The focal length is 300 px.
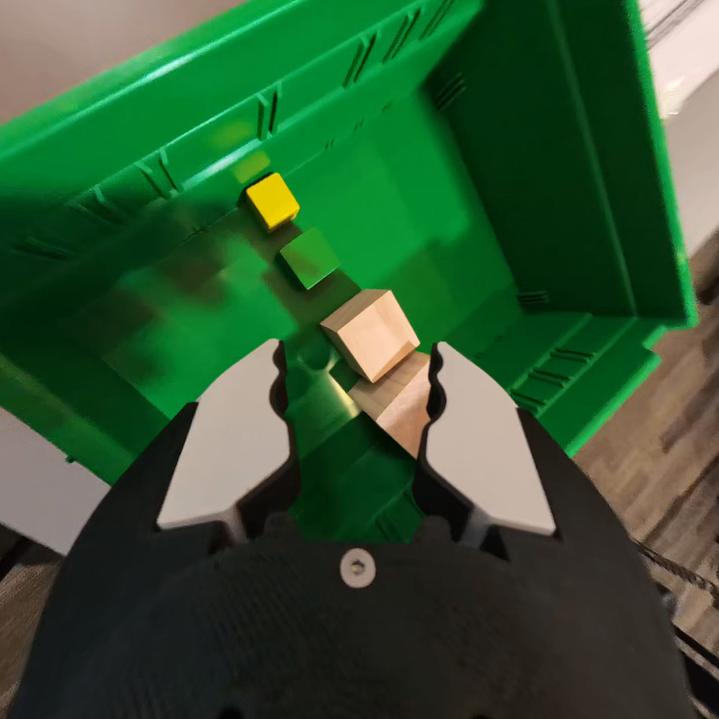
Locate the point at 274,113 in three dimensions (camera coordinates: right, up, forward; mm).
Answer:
(-33, 95, 116)

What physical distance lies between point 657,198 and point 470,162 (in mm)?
111

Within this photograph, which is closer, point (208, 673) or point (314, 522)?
point (208, 673)

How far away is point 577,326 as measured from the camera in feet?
0.712

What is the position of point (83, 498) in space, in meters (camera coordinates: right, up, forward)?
(-0.159, -0.080, 0.174)

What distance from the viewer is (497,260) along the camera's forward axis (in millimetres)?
243

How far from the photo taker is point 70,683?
0.041 metres

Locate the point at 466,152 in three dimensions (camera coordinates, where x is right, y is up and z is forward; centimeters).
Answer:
(7.5, 14.5, 21.1)

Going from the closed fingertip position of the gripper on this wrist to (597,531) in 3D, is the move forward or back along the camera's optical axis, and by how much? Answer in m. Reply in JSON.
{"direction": "back", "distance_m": 0.085}

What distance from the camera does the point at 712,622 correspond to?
242.1cm

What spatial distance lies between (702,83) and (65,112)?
0.505m

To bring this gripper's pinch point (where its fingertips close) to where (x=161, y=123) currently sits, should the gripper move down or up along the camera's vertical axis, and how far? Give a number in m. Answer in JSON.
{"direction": "up", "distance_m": 0.062}

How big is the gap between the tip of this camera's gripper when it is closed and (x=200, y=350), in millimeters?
99

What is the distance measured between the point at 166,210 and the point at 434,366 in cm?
13.0

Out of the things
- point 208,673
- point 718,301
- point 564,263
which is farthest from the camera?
point 718,301

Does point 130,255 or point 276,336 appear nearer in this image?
point 130,255

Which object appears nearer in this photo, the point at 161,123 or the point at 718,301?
the point at 161,123

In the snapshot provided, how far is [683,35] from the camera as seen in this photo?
272 mm

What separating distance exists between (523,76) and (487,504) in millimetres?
213

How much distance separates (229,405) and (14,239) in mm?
80

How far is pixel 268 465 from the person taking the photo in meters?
0.072

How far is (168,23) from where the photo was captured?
0.150m

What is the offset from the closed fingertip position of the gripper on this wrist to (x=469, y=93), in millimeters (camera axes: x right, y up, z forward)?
(68, 156, 39)

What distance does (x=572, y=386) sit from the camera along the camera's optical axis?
0.185m

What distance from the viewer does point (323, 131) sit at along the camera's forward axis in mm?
159

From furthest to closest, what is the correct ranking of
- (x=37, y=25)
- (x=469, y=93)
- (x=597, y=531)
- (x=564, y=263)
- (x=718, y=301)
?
(x=718, y=301), (x=564, y=263), (x=469, y=93), (x=37, y=25), (x=597, y=531)

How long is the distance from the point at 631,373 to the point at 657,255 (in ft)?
0.217
